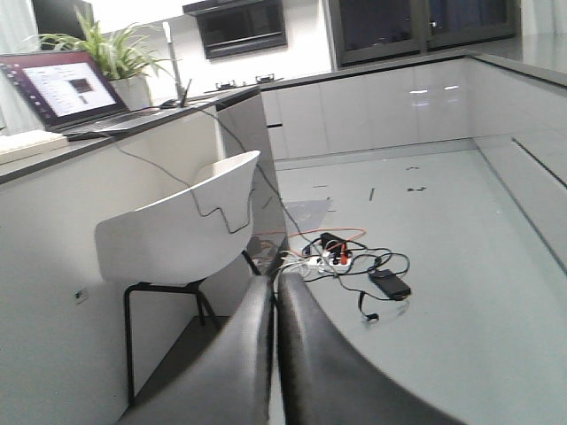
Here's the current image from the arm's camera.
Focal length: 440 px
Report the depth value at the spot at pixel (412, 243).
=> From the lens, the spot at pixel (412, 243) is about 2.28 m away.
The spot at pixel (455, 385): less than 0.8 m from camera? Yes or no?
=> no
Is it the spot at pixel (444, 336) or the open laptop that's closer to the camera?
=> Depth-wise, of the spot at pixel (444, 336) and the open laptop, the nearer is the open laptop.
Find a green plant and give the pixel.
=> (111, 50)
